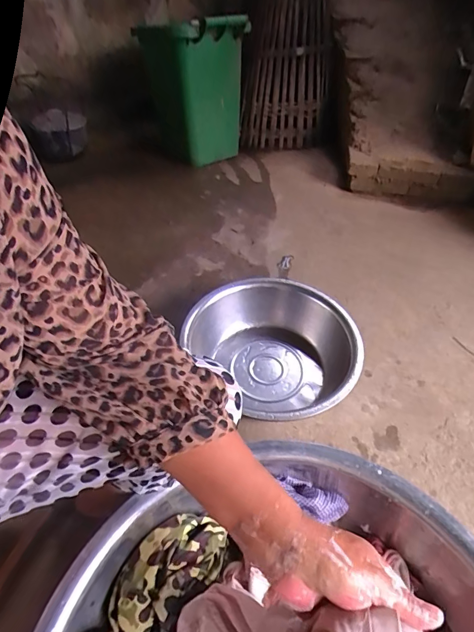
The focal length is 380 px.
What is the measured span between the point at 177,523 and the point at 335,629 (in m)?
0.388

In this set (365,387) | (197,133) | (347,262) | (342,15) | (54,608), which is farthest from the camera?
(342,15)

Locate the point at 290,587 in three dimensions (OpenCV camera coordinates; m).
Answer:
(0.040, 0.207, 0.291)

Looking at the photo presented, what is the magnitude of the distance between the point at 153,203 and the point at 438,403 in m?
1.287

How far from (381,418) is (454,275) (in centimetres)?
66.2

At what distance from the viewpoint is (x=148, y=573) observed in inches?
21.91

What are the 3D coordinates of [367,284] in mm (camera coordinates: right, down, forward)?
(426, -103, 1244)

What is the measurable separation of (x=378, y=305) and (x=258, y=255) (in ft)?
1.416

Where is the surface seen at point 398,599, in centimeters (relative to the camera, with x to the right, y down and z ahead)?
(12.2, 21.4, 28.8)

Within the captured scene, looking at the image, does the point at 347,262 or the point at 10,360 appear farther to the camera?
the point at 347,262

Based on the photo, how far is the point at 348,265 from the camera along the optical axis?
1329mm

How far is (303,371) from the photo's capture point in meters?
0.995

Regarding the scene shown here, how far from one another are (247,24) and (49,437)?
66.14 inches

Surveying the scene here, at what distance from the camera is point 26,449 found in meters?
0.396

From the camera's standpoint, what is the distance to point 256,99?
6.140ft

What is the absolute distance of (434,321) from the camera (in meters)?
1.151

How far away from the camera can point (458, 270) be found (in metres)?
1.307

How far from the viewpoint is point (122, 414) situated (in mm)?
329

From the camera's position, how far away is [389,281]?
4.129 ft

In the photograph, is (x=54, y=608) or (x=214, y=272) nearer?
(x=54, y=608)

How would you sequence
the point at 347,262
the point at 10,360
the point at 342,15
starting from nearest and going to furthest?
the point at 10,360 < the point at 347,262 < the point at 342,15

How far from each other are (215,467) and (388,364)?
0.821 meters

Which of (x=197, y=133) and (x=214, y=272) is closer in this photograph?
(x=214, y=272)
